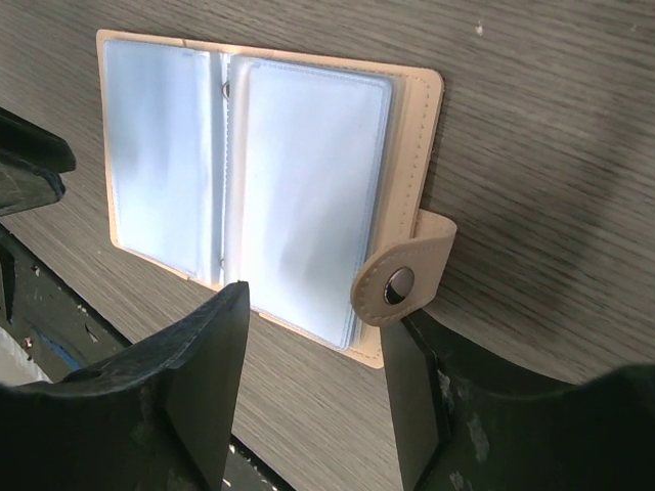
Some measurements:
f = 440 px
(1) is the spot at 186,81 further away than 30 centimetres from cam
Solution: nope
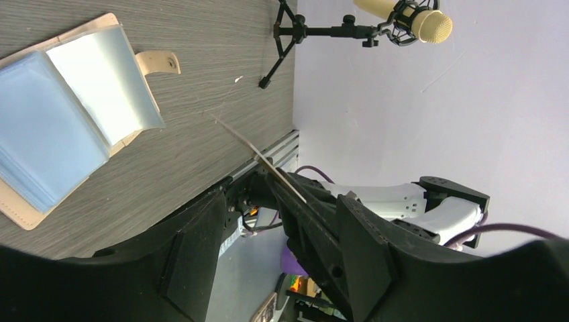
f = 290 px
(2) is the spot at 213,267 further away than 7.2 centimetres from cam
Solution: yep
